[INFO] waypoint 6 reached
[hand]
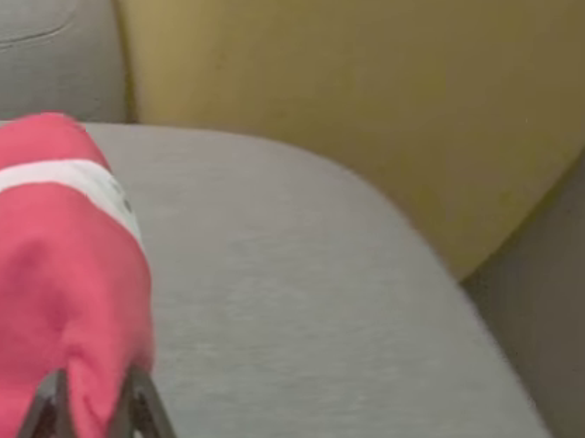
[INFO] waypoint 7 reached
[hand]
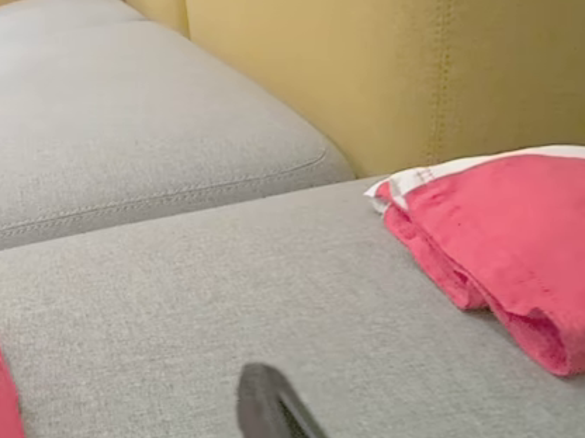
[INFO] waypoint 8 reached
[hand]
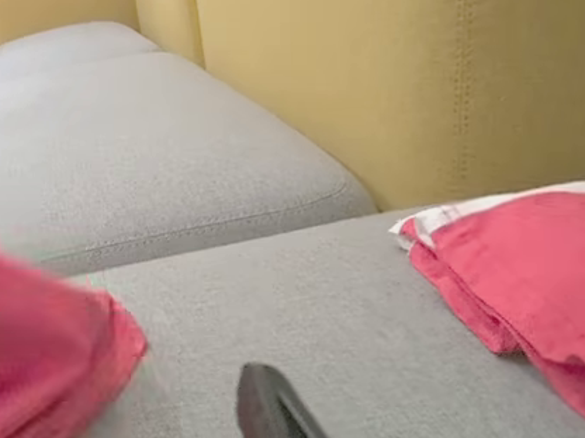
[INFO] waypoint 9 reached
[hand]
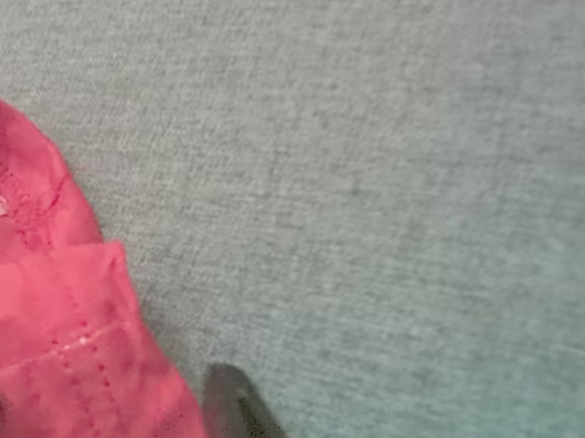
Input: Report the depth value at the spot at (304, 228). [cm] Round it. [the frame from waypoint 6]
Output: The camera depth at the spot at (304, 228) is 32 cm.
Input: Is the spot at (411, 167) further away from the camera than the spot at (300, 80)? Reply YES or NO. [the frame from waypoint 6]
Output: YES.
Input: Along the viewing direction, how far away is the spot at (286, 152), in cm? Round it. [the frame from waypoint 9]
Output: The camera sees the spot at (286, 152) at a depth of 14 cm.
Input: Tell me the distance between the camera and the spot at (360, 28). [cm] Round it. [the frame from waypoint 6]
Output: The range from the camera to the spot at (360, 28) is 40 cm.
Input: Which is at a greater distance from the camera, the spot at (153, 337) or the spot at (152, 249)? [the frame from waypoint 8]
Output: Given the spot at (153, 337) and the spot at (152, 249), the farther one from the lens is the spot at (152, 249).
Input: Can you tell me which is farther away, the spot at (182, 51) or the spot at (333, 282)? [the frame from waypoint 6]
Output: Of the spot at (182, 51) and the spot at (333, 282), the camera is farther from the spot at (182, 51).
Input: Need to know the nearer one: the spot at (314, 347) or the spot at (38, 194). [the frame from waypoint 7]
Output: Between the spot at (314, 347) and the spot at (38, 194), the one more in the foreground is the spot at (314, 347).
